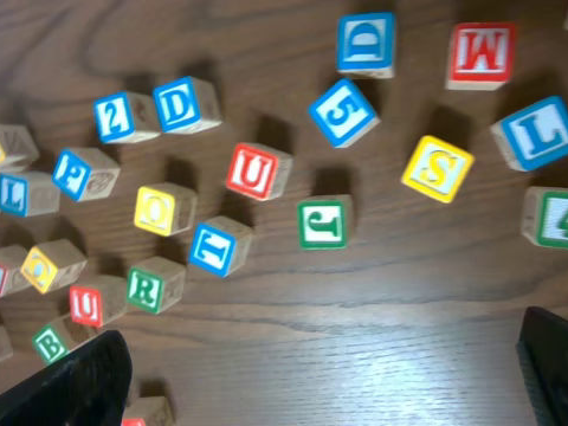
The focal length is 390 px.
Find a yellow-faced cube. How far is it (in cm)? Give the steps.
Location: (440, 163)
Endpoints: (411, 156), (461, 181)
Size in the image = sqrt((461 - 411)**2 + (181 - 156)**2) = 56 px
Real size ~ 3.1 cm
Distance from the camera = focal length * real size / size in the image = 390 * 3.1 / 56 = 21.6 cm
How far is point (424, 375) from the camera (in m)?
0.27
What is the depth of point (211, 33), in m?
0.27
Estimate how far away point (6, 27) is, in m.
0.32
